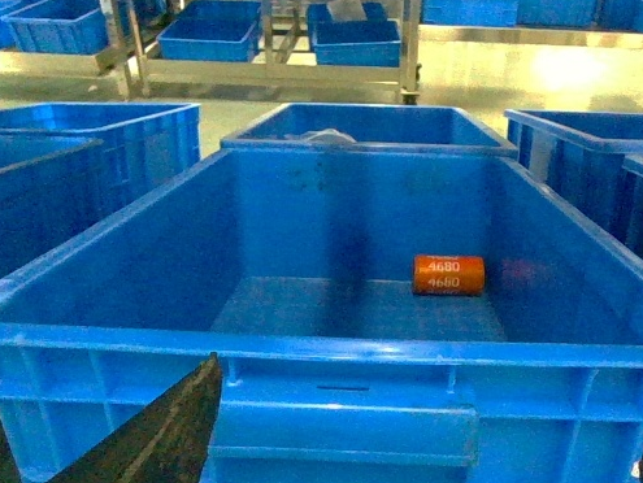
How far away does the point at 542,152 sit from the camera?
815mm

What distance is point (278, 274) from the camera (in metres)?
0.632

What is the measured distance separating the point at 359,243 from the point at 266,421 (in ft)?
1.398

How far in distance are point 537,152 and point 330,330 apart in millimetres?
524

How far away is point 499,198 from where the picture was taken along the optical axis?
0.554m

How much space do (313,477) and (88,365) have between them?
102 millimetres

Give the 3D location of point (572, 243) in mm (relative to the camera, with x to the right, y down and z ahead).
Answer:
(169, 1, 339)

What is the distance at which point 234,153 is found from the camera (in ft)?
1.950

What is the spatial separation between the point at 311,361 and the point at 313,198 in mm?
416

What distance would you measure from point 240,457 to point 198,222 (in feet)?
1.003

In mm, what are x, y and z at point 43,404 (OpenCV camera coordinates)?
(-110, 65, 215)

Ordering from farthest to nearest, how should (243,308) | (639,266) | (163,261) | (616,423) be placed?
(243,308), (163,261), (639,266), (616,423)

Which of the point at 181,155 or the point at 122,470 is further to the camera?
the point at 181,155

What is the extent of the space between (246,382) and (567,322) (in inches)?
9.43

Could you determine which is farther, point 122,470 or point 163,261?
point 163,261

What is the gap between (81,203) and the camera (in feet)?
1.999

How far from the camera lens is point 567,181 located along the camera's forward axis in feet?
2.282

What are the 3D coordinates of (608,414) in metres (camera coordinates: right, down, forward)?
(0.112, 0.068, 0.191)

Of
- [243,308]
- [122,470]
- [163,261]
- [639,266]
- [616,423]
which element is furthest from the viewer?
[243,308]

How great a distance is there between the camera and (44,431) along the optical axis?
0.745 ft

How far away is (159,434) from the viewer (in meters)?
0.080

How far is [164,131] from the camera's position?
0.906 m

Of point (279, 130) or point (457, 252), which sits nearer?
point (457, 252)
